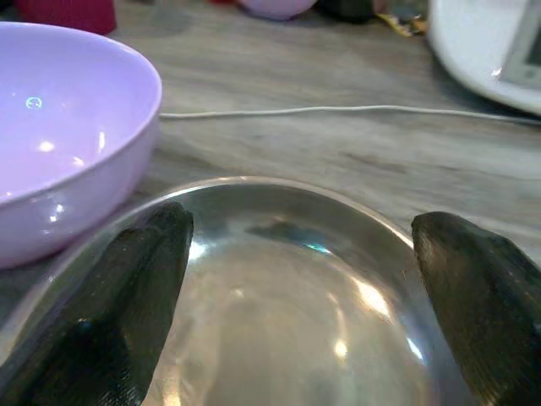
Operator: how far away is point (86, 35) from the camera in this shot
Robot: Somewhere near 18.1 cm.
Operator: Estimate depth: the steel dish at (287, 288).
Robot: About 15.1 cm.
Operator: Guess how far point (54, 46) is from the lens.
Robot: I'd estimate 18.1 cm.
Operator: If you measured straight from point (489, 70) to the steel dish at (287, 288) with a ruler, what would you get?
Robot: The distance is about 27.2 cm.
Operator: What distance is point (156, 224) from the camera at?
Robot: The camera is 8.0 cm from point (156, 224).
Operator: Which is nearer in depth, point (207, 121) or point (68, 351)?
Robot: Point (68, 351) is nearer the lens.
